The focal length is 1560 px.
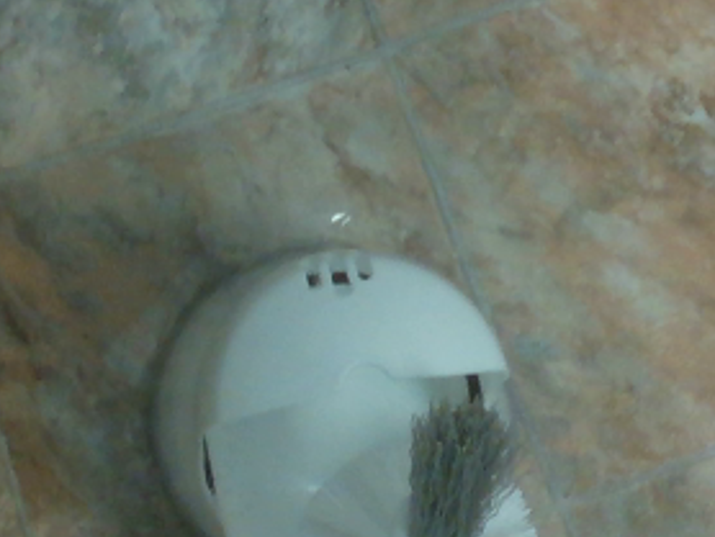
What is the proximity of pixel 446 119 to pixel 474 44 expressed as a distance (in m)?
0.034

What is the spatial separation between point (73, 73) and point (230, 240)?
93 mm

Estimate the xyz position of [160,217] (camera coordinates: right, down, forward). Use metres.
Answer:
(-0.077, -0.020, 0.606)

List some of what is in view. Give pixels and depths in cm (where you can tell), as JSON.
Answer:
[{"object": "brush holder", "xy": [333, 394]}, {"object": "floor", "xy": [626, 217], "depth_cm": 61.8}]

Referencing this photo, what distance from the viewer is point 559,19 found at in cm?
63.2

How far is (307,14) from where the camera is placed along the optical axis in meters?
0.626

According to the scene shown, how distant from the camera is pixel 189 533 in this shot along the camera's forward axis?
588mm

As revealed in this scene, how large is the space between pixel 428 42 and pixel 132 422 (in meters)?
0.191

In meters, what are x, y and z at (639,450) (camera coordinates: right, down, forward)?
(0.106, 0.068, 0.601)

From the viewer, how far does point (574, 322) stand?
1.995 feet

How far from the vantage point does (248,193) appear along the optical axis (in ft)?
2.002

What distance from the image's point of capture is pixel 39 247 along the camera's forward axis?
601 mm

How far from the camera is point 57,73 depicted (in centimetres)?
61.5

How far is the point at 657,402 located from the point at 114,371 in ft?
0.677

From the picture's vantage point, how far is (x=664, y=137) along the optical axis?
625mm
